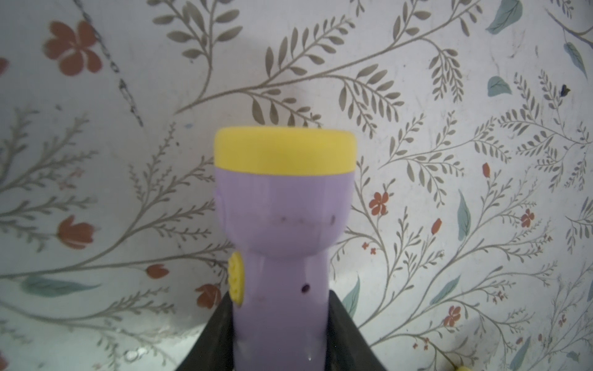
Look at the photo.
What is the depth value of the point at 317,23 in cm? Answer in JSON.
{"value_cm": 9.0}
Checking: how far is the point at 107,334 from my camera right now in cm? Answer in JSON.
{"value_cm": 8.3}
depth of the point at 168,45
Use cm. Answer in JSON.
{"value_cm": 7.7}
